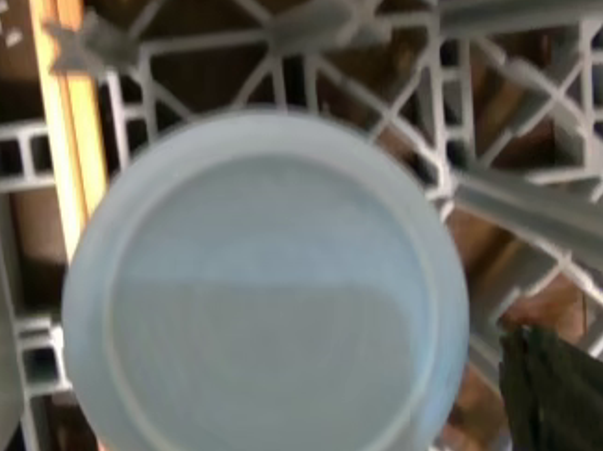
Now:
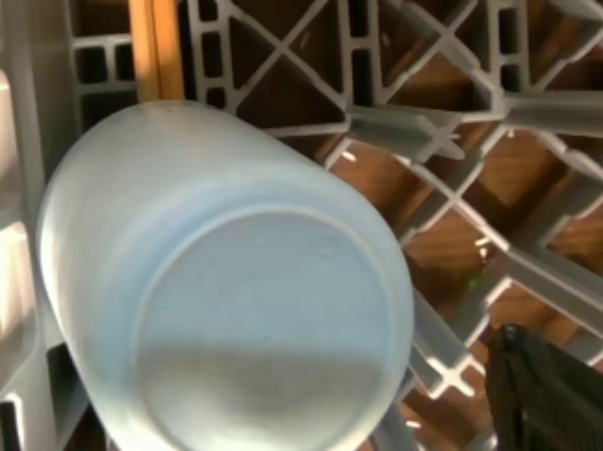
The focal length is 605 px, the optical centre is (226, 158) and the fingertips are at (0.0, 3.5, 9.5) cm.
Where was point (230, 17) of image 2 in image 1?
[157, 101]
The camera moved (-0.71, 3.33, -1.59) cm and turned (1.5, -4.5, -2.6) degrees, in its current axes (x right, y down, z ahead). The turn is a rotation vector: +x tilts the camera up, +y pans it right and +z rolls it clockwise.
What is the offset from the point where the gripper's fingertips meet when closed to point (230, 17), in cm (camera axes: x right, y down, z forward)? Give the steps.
Match in image 1: (157, 101)
Lens distortion: small
With the camera's turn undone = (157, 101) rotated by (-1.5, 4.5, 2.6) degrees = (207, 115)
Disparity in y = 115 - 17 = 98 px
Pixels from centre = 115 - 158 = -43 px
Depth = (focal length * move down - pixels from centre * move ahead) / disparity = (605 * 3.33 - (-43) * (-1.59)) / 98 = (2014.65 - 68.37) / 98 = 1946.28 / 98 = 19.9 cm
Right of the camera = (x - centre x) * depth / focal length = (230 - 226) * 19.9 / 605 = 0.1 cm
Down from the camera = (y - centre y) * depth / focal length = (17 - 158) * 19.9 / 605 = -4.6 cm
Offset = (right, down, depth) - fingertips = (0.1, -4.6, 19.9) - (0.0, 3.5, 9.5) = (0.1, -8.1, 10.4) cm
Would the fingertips close on that exact spot? no
